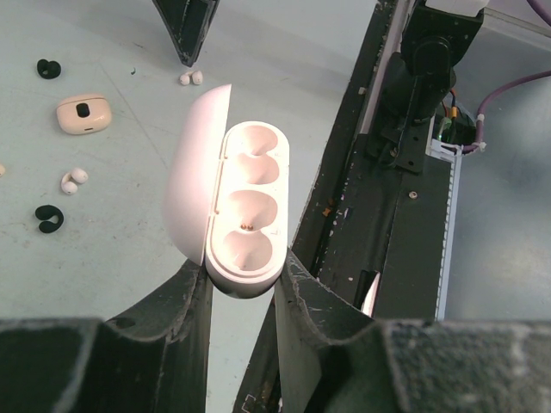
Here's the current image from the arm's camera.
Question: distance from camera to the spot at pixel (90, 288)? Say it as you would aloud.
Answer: thirty-two centimetres

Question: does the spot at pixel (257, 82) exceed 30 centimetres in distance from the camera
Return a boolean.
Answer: true

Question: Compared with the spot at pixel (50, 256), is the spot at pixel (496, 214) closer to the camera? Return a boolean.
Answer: false

